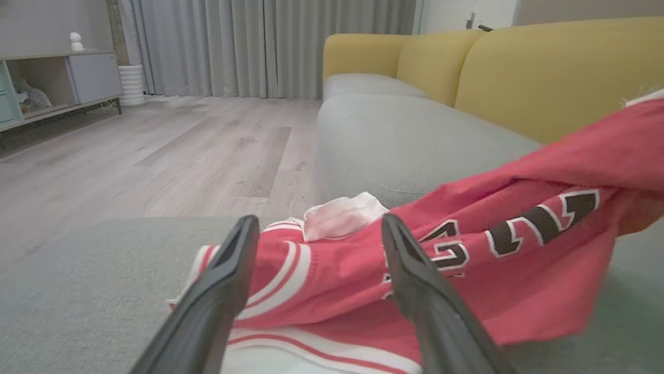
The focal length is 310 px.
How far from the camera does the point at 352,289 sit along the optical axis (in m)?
0.199

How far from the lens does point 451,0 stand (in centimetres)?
239.6

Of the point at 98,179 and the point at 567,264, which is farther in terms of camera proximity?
the point at 98,179

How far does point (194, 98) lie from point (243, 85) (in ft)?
1.815

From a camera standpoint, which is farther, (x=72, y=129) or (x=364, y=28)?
(x=364, y=28)

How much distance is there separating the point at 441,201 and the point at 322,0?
3498 mm

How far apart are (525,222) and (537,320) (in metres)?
0.060

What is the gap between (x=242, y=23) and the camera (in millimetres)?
3222

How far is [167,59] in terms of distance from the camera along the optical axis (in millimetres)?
3298

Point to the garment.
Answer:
[482,255]

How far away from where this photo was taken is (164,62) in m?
3.299

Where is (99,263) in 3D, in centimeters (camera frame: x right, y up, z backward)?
(-23.4, -7.7, -29.3)

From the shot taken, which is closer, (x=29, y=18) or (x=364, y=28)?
(x=29, y=18)

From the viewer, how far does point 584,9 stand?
3.974 ft

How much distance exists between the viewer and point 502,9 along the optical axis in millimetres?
1722

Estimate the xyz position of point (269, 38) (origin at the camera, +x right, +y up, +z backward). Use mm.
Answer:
(-659, 1574, -3297)

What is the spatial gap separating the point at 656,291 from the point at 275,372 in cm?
33.3

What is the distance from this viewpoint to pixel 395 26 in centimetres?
332.7
